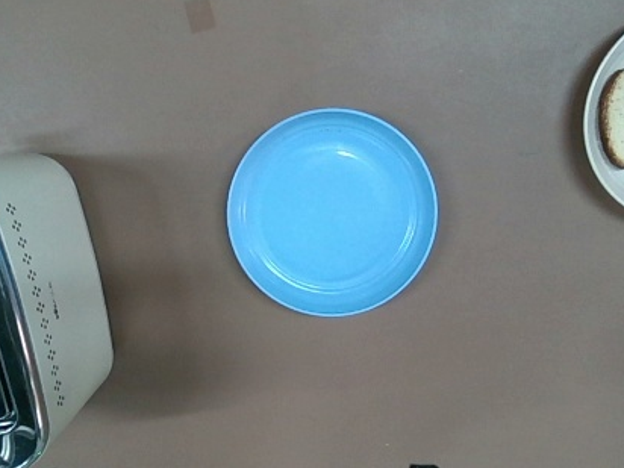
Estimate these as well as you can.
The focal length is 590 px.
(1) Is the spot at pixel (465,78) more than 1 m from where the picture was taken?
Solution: no
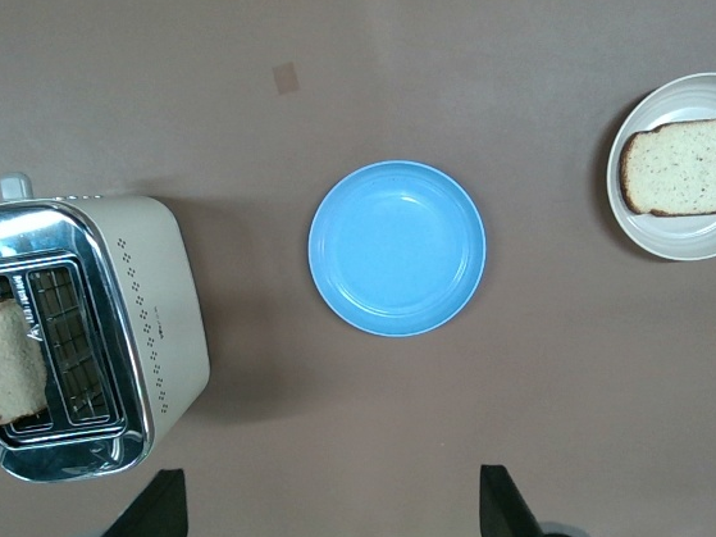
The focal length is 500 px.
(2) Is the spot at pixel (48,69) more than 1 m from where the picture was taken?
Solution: no
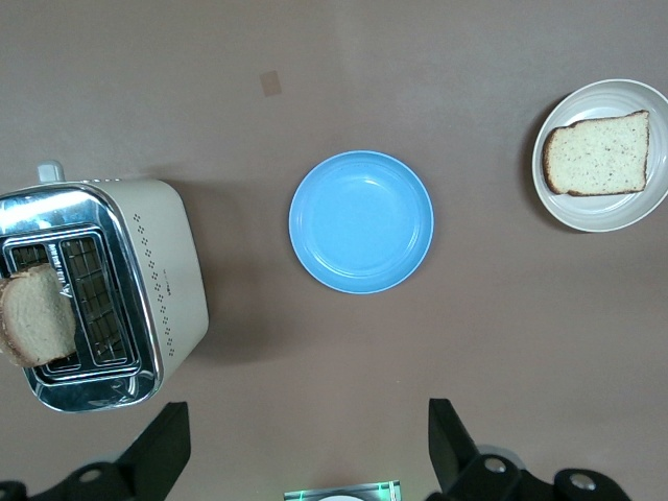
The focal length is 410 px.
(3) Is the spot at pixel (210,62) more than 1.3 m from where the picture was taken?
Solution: no
